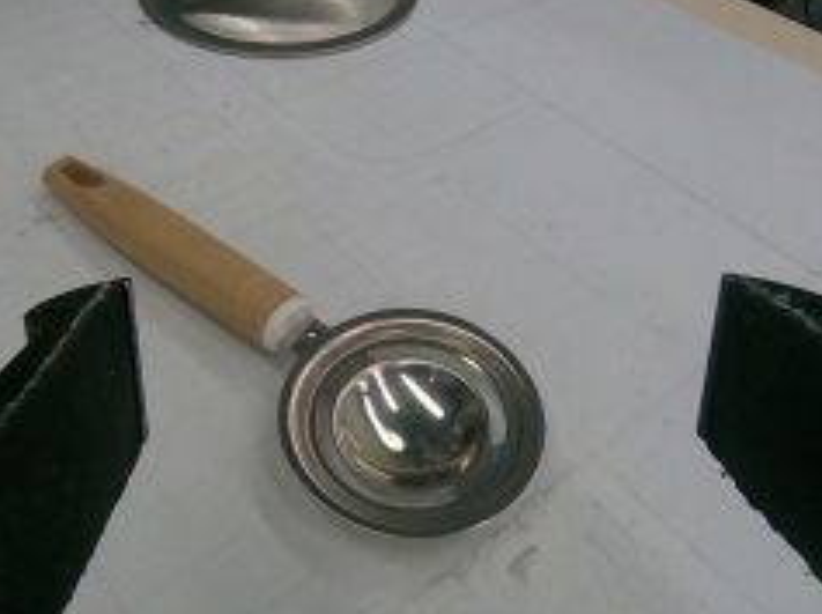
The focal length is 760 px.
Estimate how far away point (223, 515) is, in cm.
19.2
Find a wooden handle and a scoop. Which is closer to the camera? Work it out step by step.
Wooden handle: at (150, 234), depth ≈ 24.3 cm
Scoop: at (411, 404), depth ≈ 21.3 cm
Comparison: 21.3 < 24.3
Answer: scoop
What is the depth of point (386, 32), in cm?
36.6
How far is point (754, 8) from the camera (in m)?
0.387
